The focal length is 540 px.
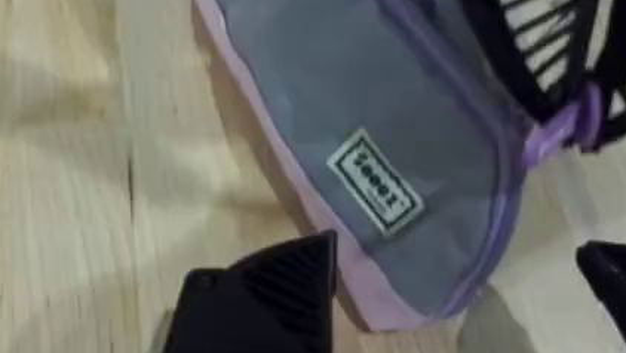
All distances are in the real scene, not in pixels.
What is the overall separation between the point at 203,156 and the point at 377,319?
0.363 feet

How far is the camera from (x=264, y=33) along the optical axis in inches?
9.47

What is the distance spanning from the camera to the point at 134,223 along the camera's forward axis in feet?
0.78

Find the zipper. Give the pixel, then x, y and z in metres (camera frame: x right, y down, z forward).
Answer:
[426,49], at (0.041, -0.045, 0.194)

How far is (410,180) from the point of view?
0.20 meters

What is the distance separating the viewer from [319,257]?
16.7 cm

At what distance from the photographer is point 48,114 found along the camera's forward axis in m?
0.25

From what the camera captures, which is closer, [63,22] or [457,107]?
[457,107]

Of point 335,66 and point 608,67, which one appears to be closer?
point 608,67

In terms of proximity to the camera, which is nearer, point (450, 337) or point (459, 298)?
point (459, 298)

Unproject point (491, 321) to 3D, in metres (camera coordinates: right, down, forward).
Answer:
(0.087, 0.071, 0.256)

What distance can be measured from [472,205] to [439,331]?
85mm

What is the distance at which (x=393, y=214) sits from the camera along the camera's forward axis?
0.21 m

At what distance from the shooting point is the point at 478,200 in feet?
0.62

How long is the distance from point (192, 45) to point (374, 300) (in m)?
0.16

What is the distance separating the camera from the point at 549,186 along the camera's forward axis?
0.985ft

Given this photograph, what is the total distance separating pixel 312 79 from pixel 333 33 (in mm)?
20

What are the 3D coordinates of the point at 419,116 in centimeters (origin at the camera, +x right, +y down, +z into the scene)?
(3.9, -2.2, 19.9)
